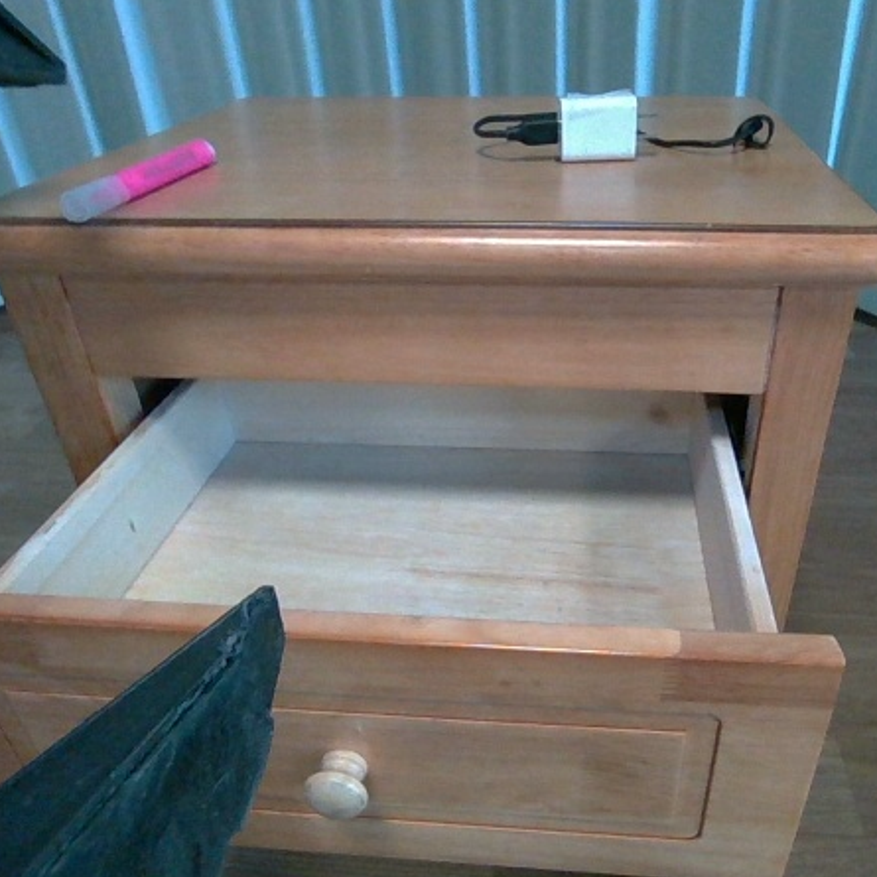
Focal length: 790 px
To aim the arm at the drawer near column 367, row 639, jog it 3 in left and 5 in down.
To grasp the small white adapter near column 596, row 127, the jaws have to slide right.
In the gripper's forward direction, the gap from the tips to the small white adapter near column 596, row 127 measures 18 in.
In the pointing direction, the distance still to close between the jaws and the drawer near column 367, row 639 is 5 in.
